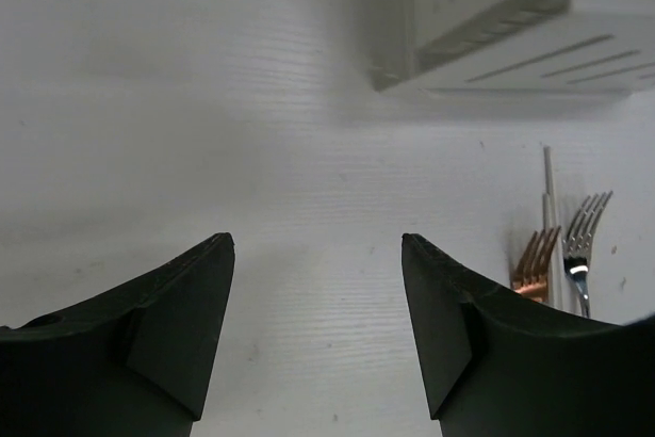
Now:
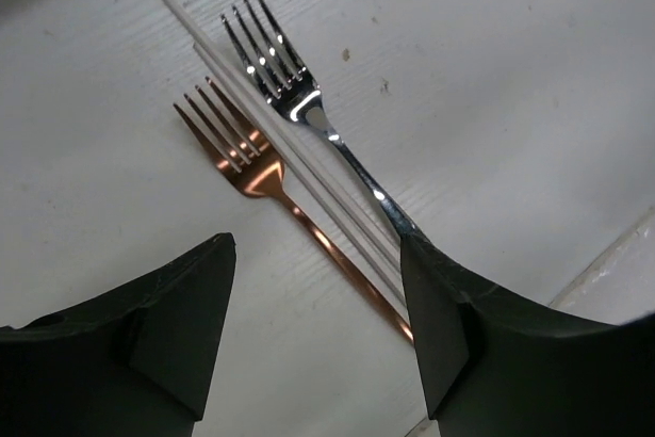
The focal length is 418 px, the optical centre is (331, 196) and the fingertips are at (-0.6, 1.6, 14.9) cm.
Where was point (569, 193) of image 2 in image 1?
out of view
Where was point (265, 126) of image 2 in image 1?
[553, 269]
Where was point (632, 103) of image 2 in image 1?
out of view
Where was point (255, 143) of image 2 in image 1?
[541, 277]
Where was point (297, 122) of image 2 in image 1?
[571, 276]
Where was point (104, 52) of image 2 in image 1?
[500, 171]
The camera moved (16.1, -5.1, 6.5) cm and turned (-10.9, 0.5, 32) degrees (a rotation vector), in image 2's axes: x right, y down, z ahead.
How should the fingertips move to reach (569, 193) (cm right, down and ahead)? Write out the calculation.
In image 1: out of view, so can't triangulate
Depth by eye ≈ 27.4 cm
Right of the camera ≈ 15.8 cm
Down from the camera ≈ -0.2 cm
Offset = (right, down, depth) - fingertips = (15.8, -0.2, 27.4) - (-0.6, 1.6, 14.9) = (16.4, -1.8, 12.5) cm
If I closed now, would that point be between the fingertips? no
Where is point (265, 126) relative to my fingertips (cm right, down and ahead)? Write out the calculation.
In image 1: (553, 269)
Lens distortion: small
Corrected for the turn = (553, 269) rotated by (10.9, -0.5, -32) degrees = (535, 64)
Parallax in x = 535 - 265 = 270 px
Pixels from centre = 535 - 331 = 204 px
Depth = (focal length * move right - pixels from centre * move ahead) / parallax = (418 * 16.1 - 204 * 6.5) / 270 = (6729.8 - 1326) / 270 = 5403.8 / 270 = 20.0 cm
Right of the camera = (x - centre x) * depth / focal length = (265 - 331) * 20.0 / 418 = -3.2 cm
Down from the camera = (y - centre y) * depth / focal length = (126 - 196) * 20.0 / 418 = -3.3 cm
Offset = (right, down, depth) - fingertips = (-3.2, -3.3, 20.0) - (-0.6, 1.6, 14.9) = (-2.6, -4.9, 5.1) cm
If I closed now, would that point be between the fingertips? no
